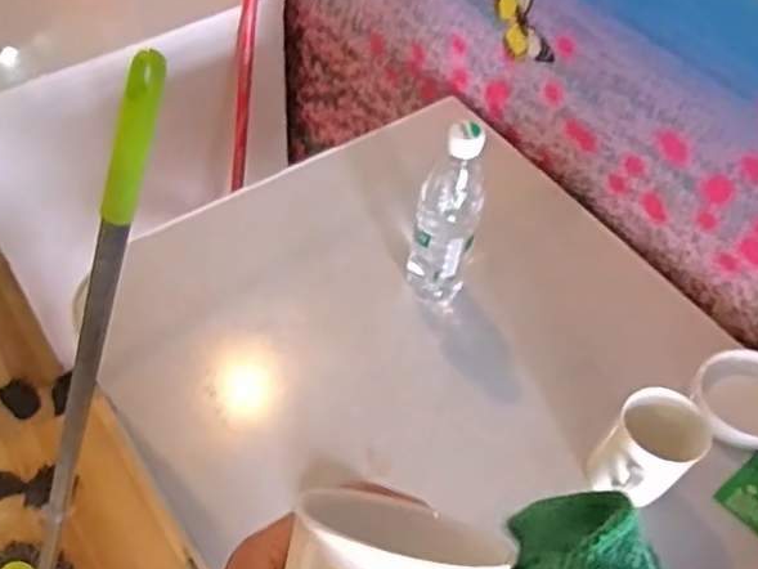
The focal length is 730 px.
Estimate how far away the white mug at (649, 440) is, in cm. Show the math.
Endpoints: (664, 387), (596, 490)
True size ≈ 10.3 cm
Size in pixels = sqrt((664 - 596)^2 + (490 - 387)^2) = 123 px
Depth = focal length * true size / size in pixels = 730 * 10.3 / 123 = 61.1 cm
